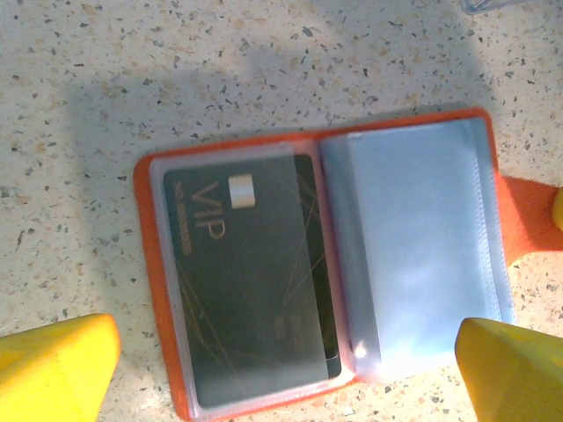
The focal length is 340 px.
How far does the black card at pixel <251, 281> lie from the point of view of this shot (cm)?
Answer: That's 12.3cm.
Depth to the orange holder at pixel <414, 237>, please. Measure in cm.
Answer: Approximately 13.4cm.
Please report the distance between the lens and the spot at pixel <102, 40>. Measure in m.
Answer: Maybe 0.126m.
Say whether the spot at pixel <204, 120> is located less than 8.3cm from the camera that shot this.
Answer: No
